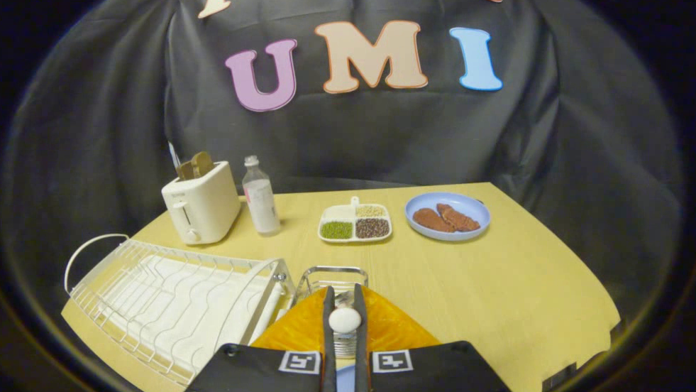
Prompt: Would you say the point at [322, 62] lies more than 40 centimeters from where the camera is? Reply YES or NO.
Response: YES

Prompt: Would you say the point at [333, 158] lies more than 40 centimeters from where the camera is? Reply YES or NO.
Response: YES

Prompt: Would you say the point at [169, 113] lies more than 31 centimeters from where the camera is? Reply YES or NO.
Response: YES

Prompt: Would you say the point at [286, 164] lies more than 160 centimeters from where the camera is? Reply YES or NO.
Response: NO

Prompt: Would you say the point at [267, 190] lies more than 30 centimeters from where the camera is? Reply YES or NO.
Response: YES

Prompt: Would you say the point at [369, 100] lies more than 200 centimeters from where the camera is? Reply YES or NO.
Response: NO

